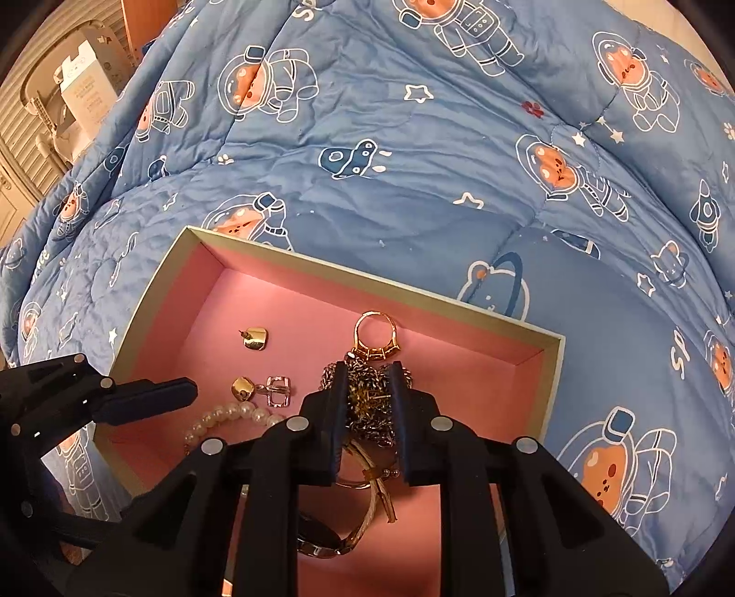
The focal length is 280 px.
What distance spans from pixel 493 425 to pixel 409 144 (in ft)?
0.688

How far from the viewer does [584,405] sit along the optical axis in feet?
0.342

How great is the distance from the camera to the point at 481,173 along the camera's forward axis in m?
0.189

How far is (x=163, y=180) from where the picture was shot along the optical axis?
0.250 m

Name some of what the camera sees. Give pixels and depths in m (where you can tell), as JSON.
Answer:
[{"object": "tangled silver chain", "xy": [367, 404]}, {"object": "small silver buckle-shaped earring", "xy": [276, 391], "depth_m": 0.138}, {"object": "beige strap", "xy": [374, 496], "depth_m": 0.099}, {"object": "stone setting", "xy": [375, 337], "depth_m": 0.145}]

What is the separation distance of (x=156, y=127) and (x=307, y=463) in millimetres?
357

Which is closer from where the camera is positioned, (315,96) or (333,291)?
(333,291)

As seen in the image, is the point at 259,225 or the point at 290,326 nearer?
the point at 290,326

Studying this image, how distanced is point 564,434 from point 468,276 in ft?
0.330

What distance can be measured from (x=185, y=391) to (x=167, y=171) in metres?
0.285

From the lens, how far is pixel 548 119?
18.3 cm

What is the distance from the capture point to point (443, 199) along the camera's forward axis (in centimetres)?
18.7

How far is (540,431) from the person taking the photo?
75mm

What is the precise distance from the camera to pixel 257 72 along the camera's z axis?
0.639 feet

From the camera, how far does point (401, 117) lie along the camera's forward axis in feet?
0.685

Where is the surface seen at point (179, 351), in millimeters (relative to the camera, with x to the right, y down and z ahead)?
(-123, 36, 154)

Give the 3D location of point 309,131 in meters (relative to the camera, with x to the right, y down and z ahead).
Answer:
(-0.053, -0.153, 0.227)

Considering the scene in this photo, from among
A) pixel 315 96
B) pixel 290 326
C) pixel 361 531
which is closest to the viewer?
pixel 361 531
